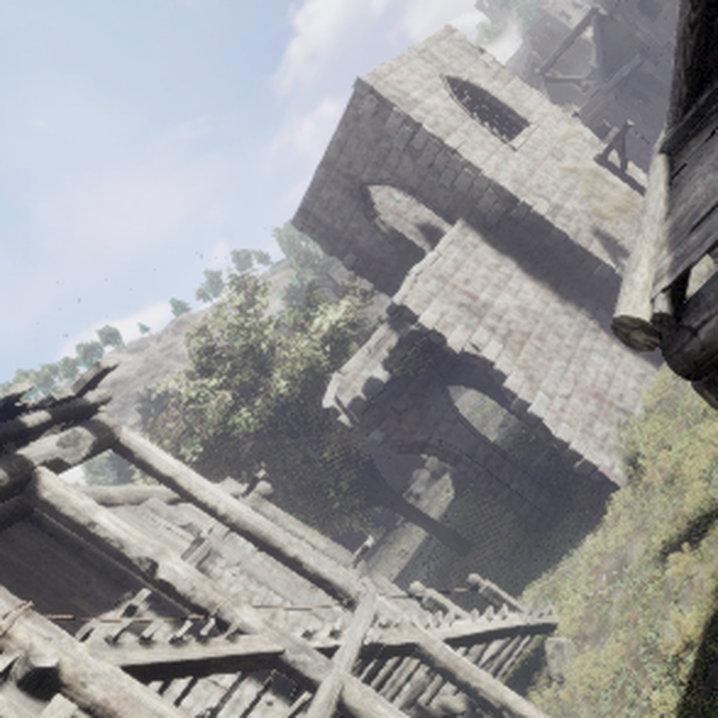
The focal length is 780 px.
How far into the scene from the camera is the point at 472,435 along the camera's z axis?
70.0 feet

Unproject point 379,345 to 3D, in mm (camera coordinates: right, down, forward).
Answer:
(745, -461, 21964)

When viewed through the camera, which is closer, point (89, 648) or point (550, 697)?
point (89, 648)

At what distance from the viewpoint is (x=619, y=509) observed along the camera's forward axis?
17.3 metres

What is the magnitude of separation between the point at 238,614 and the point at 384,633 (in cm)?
266

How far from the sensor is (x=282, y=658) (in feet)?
35.6

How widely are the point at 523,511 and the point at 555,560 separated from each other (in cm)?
209

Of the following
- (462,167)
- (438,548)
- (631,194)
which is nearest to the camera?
(462,167)

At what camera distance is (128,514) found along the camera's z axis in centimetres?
1575

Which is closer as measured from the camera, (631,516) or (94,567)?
(94,567)

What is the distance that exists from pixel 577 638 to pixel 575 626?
0.25 metres

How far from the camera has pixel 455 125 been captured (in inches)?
849

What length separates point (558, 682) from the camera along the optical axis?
50.8ft

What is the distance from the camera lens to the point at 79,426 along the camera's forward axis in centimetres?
1260

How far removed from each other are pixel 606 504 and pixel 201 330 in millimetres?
12065

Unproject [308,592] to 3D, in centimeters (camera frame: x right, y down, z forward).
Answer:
(-83, 461, 1671)

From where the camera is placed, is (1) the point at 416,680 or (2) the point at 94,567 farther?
(1) the point at 416,680

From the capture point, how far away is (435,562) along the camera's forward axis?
27.9 metres

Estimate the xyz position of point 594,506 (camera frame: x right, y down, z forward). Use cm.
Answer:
(583, 353, 1874)

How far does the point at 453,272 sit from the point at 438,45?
8689 mm

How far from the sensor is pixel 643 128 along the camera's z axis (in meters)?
33.5

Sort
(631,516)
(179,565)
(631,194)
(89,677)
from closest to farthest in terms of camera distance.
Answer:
(89,677) → (179,565) → (631,516) → (631,194)

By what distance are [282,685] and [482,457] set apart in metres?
8.93
